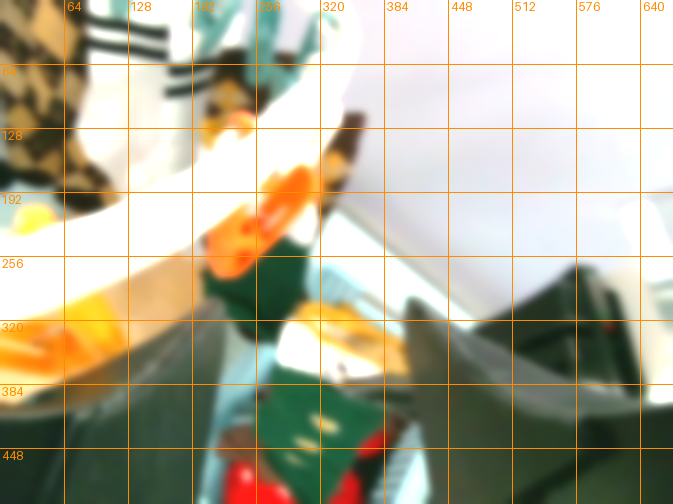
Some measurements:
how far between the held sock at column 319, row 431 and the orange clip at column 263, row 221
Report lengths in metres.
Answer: ~0.179 meters
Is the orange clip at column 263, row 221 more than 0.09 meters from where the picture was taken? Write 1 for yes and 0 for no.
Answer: 1
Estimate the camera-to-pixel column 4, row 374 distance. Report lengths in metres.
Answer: ~0.470 meters
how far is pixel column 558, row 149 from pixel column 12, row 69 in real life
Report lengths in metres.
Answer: ~0.558 meters
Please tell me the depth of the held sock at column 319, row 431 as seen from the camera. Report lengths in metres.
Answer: ~0.289 meters
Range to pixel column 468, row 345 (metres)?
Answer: ~0.101 meters
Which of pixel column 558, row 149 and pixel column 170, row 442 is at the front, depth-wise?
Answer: pixel column 170, row 442
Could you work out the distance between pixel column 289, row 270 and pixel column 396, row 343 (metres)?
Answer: ~0.075 meters
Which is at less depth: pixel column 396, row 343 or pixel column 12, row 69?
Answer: pixel column 396, row 343
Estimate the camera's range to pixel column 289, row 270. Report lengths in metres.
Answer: ~0.262 meters
